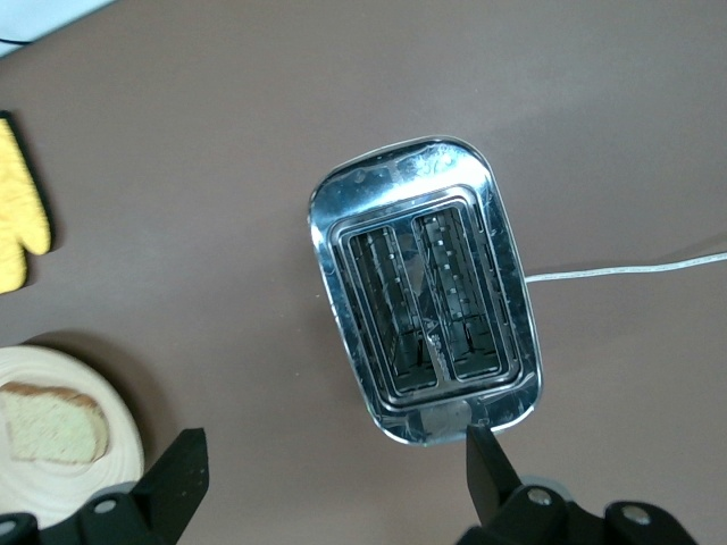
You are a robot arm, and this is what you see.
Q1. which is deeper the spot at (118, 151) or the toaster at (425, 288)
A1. the spot at (118, 151)

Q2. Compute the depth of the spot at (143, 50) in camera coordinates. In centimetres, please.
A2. approx. 52.0 cm

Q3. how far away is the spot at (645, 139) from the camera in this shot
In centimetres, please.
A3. approx. 47.1 cm

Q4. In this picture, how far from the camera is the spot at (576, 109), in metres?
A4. approx. 0.474 m

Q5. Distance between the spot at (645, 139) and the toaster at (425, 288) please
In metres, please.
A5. approx. 0.323 m

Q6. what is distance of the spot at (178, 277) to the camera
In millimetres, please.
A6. approx. 574 mm

